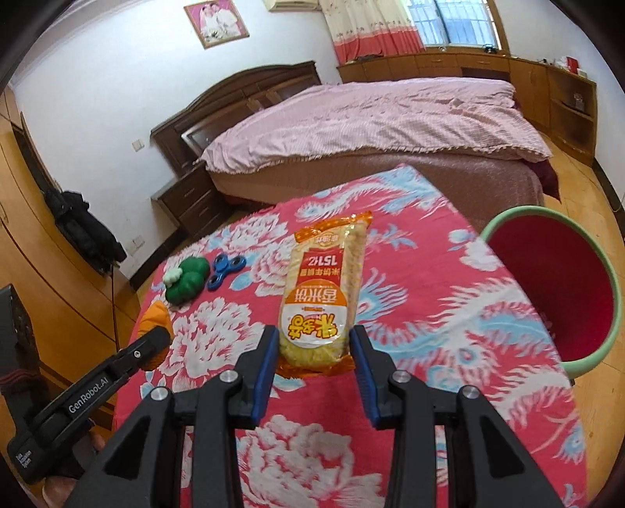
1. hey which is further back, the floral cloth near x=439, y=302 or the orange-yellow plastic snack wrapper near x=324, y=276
the floral cloth
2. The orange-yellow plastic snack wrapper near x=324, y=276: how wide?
around 38 millimeters
